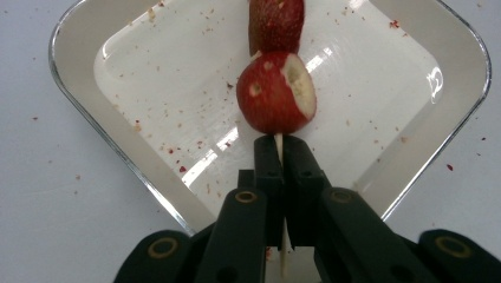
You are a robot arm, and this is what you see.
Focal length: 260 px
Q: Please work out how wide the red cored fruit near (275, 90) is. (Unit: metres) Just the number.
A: 0.025
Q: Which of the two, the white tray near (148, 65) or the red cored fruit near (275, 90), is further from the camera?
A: white tray
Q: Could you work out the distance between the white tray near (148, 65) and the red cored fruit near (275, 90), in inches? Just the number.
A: 2.8
